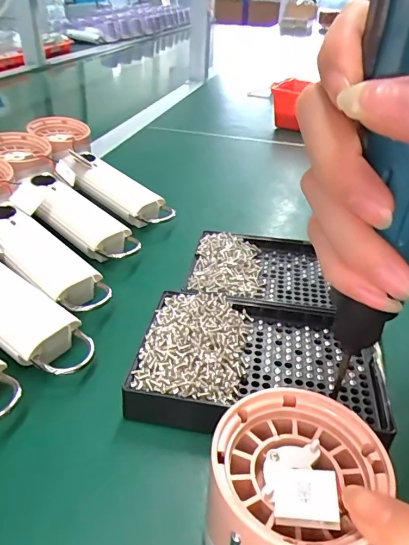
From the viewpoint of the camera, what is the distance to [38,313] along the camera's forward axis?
261 mm

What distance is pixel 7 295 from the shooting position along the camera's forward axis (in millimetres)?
267

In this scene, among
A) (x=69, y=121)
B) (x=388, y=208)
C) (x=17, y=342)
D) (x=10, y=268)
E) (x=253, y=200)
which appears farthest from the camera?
(x=253, y=200)

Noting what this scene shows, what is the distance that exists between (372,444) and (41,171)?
1.133 ft

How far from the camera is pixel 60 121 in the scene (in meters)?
0.454

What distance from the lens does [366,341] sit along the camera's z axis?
0.621 ft

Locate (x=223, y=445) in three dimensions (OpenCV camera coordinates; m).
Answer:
(0.007, 0.063, 0.156)

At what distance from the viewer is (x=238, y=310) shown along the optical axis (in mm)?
280

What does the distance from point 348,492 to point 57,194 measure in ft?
1.057

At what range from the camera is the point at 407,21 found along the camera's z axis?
124 millimetres

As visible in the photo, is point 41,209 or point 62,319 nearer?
point 62,319

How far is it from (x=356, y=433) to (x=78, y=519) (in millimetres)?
129

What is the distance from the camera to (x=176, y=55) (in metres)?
2.119

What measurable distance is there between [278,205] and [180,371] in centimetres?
55.5

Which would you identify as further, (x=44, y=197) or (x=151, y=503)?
(x=44, y=197)

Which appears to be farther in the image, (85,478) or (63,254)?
(63,254)

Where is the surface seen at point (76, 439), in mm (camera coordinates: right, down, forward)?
(-65, 85, 219)

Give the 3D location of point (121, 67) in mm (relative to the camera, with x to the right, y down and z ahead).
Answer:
(-300, -737, 1539)

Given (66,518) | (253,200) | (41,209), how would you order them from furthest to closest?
1. (253,200)
2. (41,209)
3. (66,518)

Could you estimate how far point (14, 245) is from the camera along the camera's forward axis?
1.007ft

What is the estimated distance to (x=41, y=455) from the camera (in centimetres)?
21.0

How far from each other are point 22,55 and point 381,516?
1232 millimetres

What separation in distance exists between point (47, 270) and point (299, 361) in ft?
0.588
